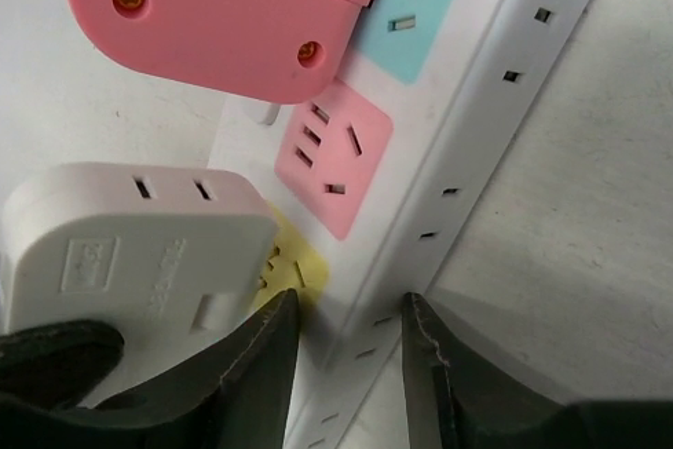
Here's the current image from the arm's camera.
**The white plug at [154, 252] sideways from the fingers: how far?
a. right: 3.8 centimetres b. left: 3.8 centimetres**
b. left: 3.8 centimetres

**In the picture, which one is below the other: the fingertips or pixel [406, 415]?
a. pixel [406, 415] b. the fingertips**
a. pixel [406, 415]

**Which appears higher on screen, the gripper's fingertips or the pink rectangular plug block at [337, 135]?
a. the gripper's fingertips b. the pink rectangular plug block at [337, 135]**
b. the pink rectangular plug block at [337, 135]

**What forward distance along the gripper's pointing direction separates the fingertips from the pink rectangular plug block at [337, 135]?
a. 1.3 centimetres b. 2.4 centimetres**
b. 2.4 centimetres

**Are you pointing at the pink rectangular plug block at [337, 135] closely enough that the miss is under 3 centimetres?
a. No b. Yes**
a. No

